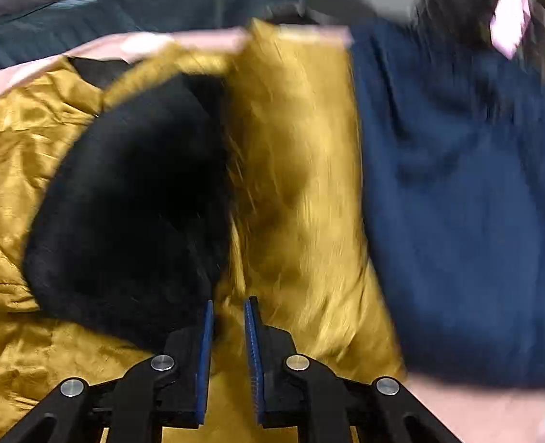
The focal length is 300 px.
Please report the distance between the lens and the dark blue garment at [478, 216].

about 166 millimetres

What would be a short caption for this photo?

Robot gripper over a pile of fabric

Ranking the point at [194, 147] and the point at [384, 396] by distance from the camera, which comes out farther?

the point at [194, 147]

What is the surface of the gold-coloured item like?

It is shiny and wrinkled, with many creases and folds.

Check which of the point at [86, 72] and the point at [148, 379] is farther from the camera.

the point at [86, 72]

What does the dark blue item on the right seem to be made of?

It seems to be made of soft fabric.

